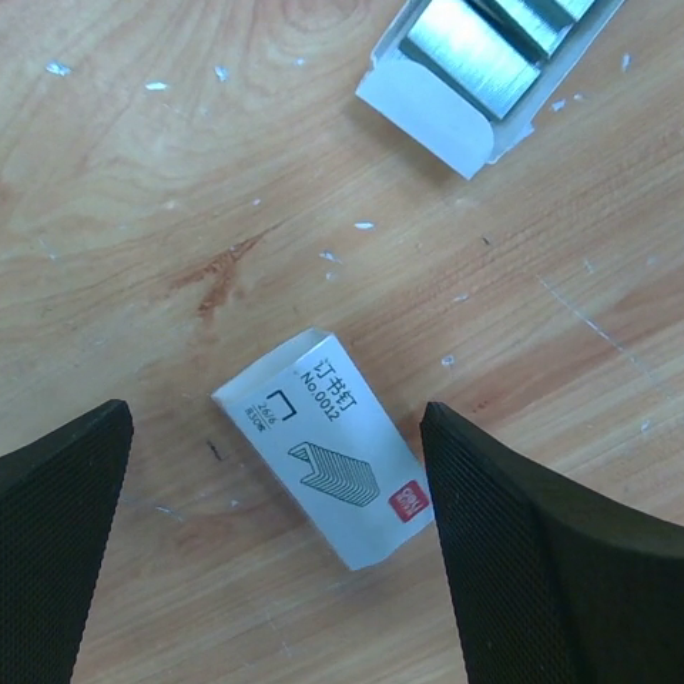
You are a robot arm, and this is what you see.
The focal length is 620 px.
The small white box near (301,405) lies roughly 0.016 m from the fingertips.
